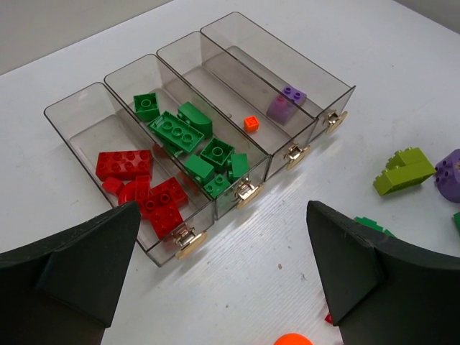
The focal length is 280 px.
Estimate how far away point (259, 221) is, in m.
0.334
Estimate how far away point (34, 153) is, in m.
0.367
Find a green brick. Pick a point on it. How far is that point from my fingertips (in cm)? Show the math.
Where the fingertips would meet: at (221, 207), depth ≈ 14.9 cm
Green brick: at (189, 114), depth ≈ 36.4 cm
Forward = object depth − fingertip depth = 36.4 − 14.9 = 21.5 cm
Right of the fingertips ≈ -4.9 cm
Down from the fingertips ≈ -9.6 cm
Total distance = √(forward² + right² + down²) = √(21.5² + (-4.9)² + (-9.6)²) = 24.1 cm
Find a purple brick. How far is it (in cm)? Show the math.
Position in the image: (448, 168)
Edge pixels: (447, 156), (447, 199)
Size in pixels = 199 − 156 = 43 px
Real size ≈ 5.5 cm
Depth = focal length × real size ÷ size in pixels = 280 × 5.5 ÷ 43 = 35.8 cm
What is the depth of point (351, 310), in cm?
9.6
